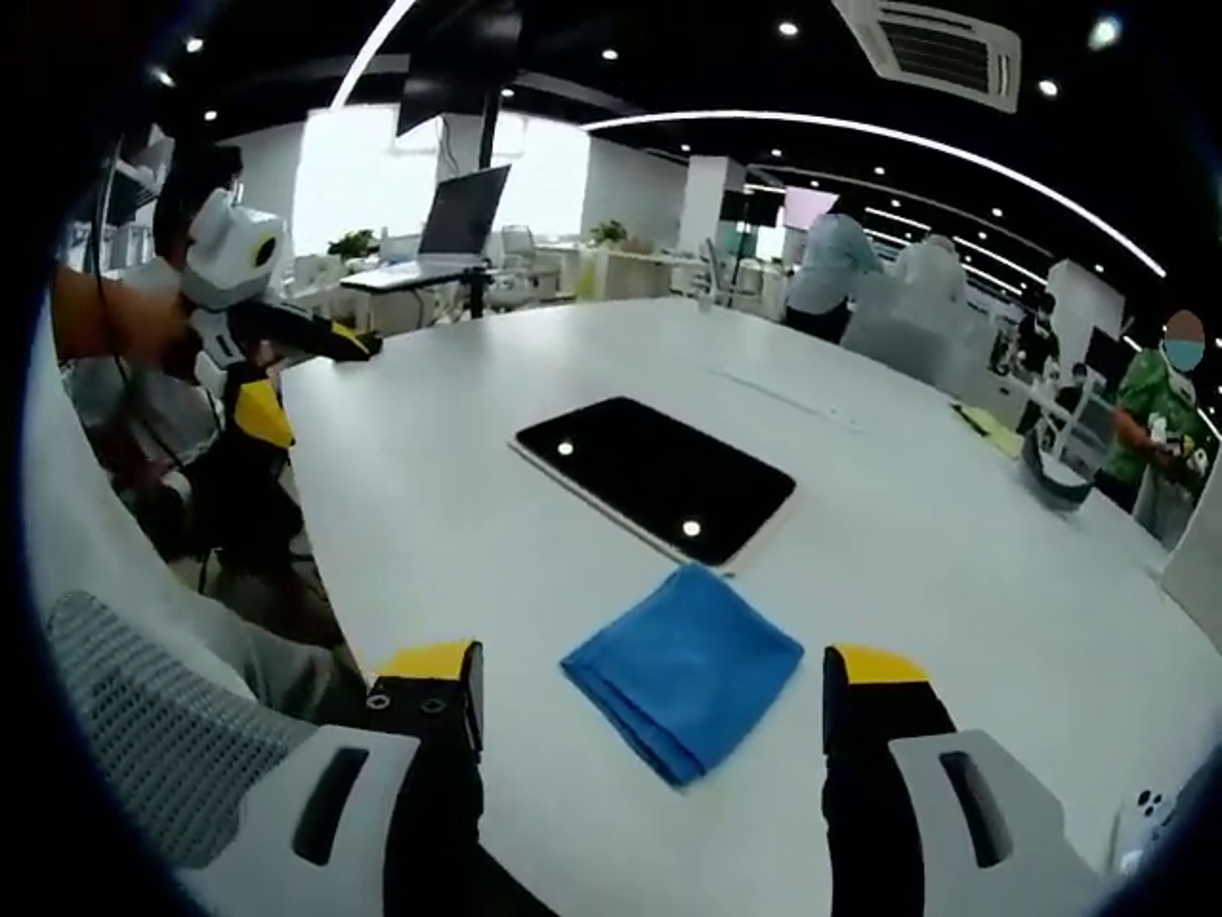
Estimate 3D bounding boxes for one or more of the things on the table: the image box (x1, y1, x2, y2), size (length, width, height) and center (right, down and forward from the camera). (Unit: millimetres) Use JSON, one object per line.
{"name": "blue cloth", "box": [561, 564, 804, 787], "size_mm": [102, 93, 17], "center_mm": [40, 111, 187]}

